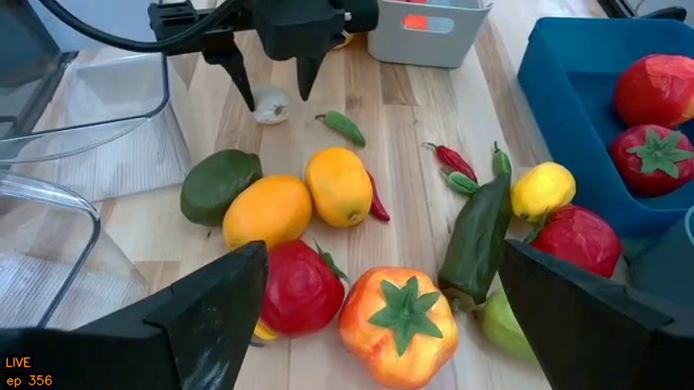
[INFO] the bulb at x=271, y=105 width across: 1.2 inches
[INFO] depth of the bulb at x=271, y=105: 13.8 inches
